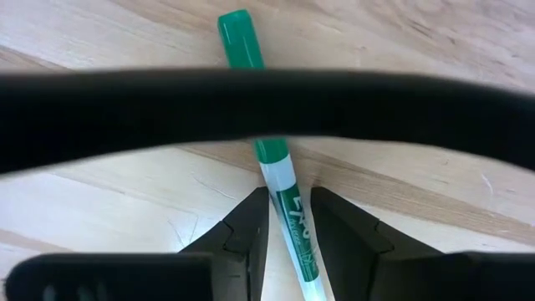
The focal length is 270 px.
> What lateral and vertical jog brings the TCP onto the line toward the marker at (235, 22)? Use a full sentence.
For a straight-on approach to the marker at (235, 22), shift the end effector 1.9 cm left and 6.4 cm up.
